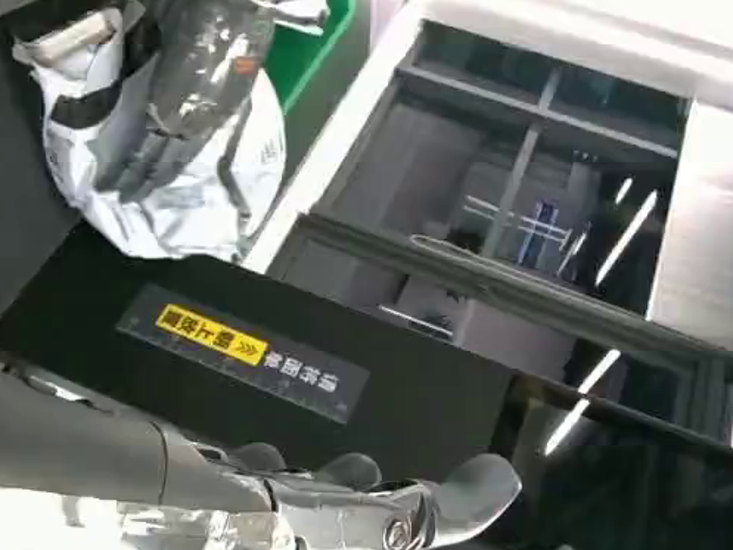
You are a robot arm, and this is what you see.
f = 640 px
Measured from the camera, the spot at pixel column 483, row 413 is 43 centimetres away.
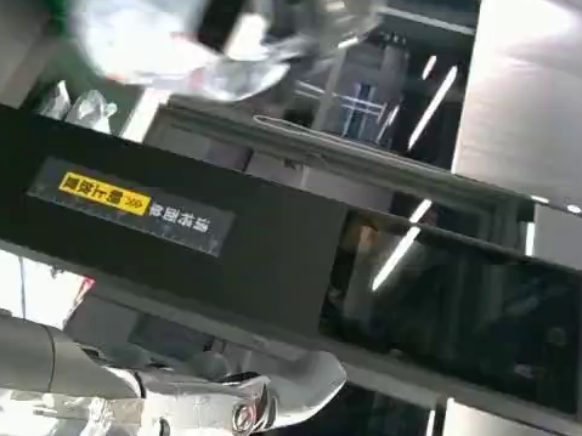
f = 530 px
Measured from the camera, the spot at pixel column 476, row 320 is 44 centimetres away.
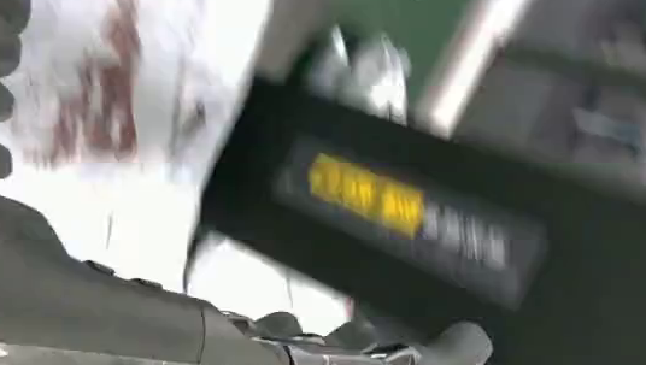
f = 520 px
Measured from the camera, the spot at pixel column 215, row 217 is 39 centimetres away.
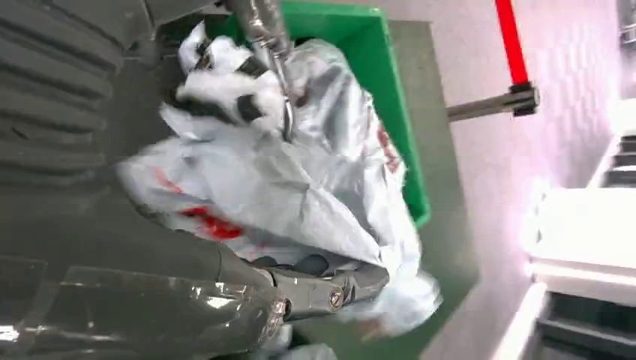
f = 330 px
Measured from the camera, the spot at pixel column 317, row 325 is 51 centimetres away.
